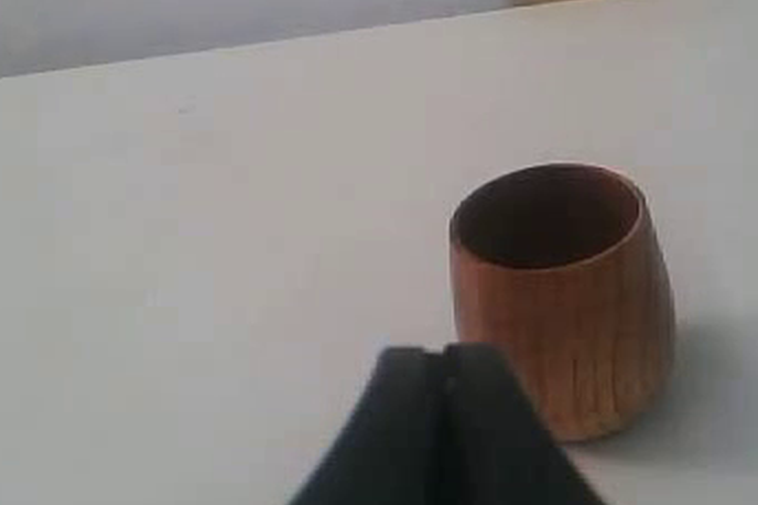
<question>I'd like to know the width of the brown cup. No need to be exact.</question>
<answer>7 cm</answer>
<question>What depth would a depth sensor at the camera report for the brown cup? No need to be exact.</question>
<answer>32 cm</answer>
